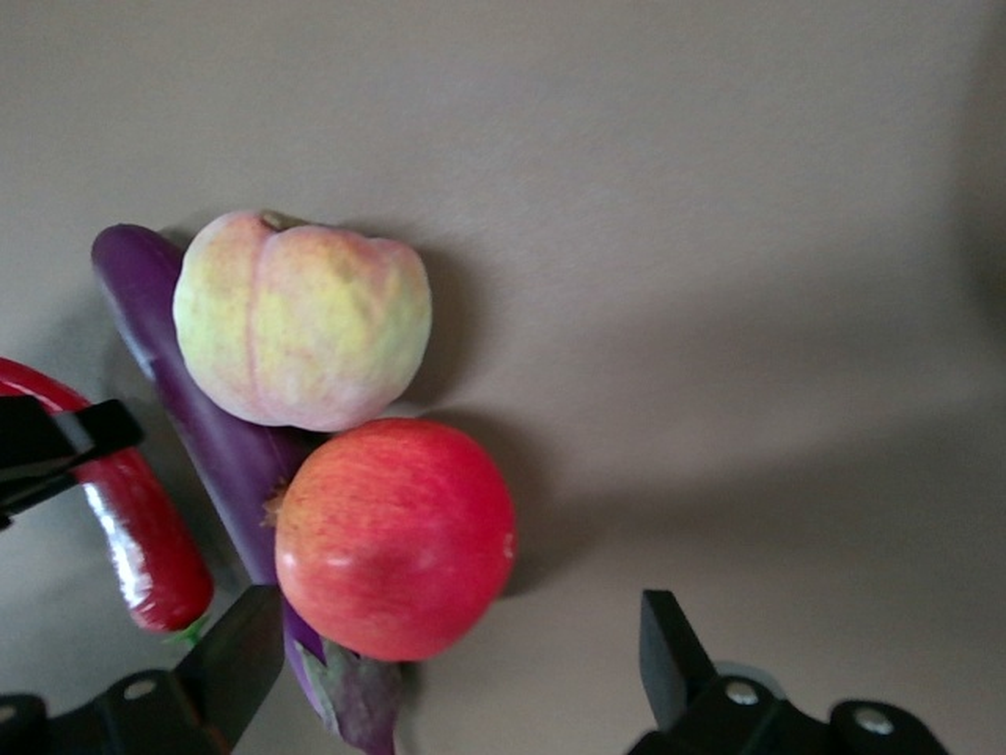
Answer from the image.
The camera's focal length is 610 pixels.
1. Trimming the image upward from its lower edge, which of the red apple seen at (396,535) or the fruit seen at (302,318) is the first to be trimmed off?
the red apple
2. In a vertically flipped version of this photo, is the fruit seen at (302,318) on the right or left?
left
3. Rejecting the object shown lower in the frame, which of the red apple or the fruit seen at (302,318) would be chosen?
the fruit
